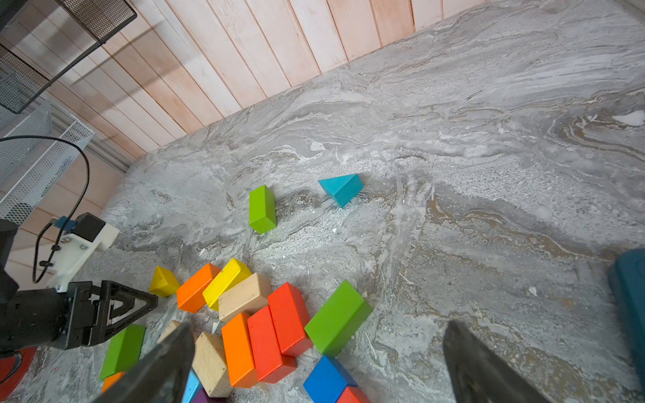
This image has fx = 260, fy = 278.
What's the distance from my viewpoint to the spot at pixel (262,225)?
A. 15 inches
B. 23 inches

A.

Say the depth of the spot at pixel (243,100).
A. 25 inches
B. 51 inches
C. 13 inches
D. 6 inches

A.

The spot at pixel (216,37) is how far from the camera?
A. 33 inches
B. 21 inches

B.

How far does the spot at pixel (304,92) lie from the point of view of this shot?
A. 10 inches
B. 22 inches

B.

